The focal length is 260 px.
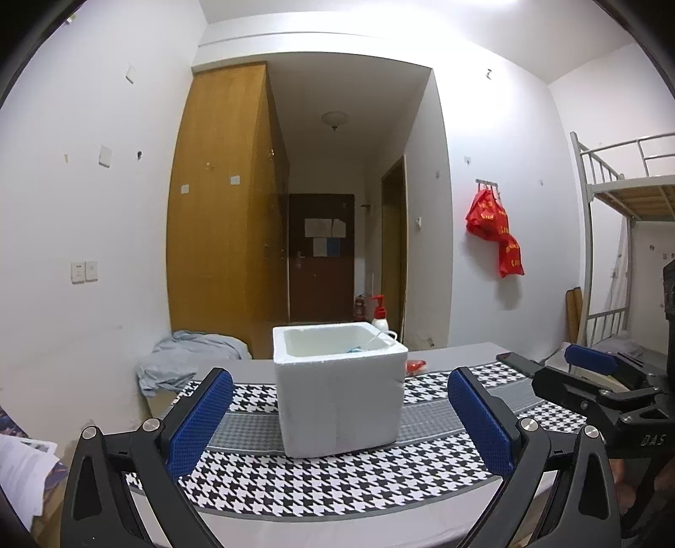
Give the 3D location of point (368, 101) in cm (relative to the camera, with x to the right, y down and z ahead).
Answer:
(28.4, -185.0, 199.9)

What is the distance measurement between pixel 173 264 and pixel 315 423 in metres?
1.588

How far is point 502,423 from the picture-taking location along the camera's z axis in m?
0.067

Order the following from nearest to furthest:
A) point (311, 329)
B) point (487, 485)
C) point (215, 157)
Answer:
point (487, 485) → point (311, 329) → point (215, 157)

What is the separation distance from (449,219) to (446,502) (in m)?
1.623

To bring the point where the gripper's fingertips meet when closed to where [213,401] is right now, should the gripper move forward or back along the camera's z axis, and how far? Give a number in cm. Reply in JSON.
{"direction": "back", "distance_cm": 3.9}

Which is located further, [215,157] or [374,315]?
[215,157]

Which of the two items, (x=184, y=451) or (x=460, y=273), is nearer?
(x=184, y=451)

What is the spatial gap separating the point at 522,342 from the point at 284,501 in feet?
6.894

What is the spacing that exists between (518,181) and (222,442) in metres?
2.242

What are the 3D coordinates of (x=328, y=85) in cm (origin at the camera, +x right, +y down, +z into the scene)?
(-9.0, -183.1, 174.5)

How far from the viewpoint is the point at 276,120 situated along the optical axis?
212.9 centimetres

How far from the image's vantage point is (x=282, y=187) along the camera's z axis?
3.160 m

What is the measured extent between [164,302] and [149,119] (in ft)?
3.824

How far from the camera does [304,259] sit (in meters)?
4.055

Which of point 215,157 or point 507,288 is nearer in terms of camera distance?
point 215,157

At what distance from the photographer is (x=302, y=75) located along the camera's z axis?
5.167 feet

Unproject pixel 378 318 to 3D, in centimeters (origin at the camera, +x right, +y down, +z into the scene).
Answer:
(8.9, 5.7, 58.4)

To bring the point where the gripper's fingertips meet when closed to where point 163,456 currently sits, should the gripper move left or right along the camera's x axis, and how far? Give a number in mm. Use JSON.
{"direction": "left", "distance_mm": 57}

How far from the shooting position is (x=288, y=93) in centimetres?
184.0

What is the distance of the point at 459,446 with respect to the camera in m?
0.325

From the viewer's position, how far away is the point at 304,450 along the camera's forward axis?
31.9 centimetres

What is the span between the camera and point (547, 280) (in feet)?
5.371

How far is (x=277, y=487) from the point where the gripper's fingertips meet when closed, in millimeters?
264

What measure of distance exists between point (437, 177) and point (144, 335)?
2161 millimetres

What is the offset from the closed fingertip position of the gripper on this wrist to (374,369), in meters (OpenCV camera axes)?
(0.046, 0.065, 0.196)

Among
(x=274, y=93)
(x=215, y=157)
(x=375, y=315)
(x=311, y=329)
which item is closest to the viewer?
(x=311, y=329)
